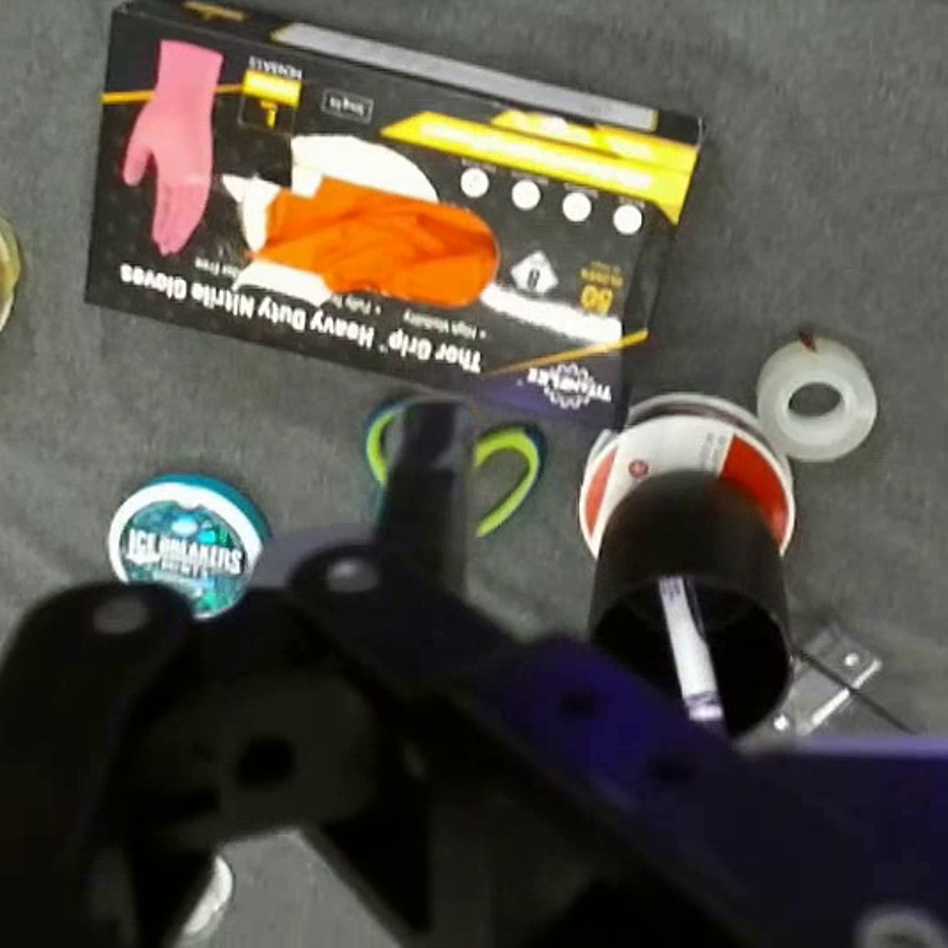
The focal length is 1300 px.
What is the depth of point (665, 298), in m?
0.607
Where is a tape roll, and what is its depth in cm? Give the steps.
Position in the image: (814, 360)
Endpoints: (784, 348), (847, 453)
Size in the image = sqrt((847 - 784)^2 + (453 - 348)^2) = 122 px
Real size: about 5.8 cm
Distance = focal length * real size / size in the image = 1300 * 5.8 / 122 = 61.8 cm
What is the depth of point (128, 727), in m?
0.095
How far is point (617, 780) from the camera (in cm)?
8.3
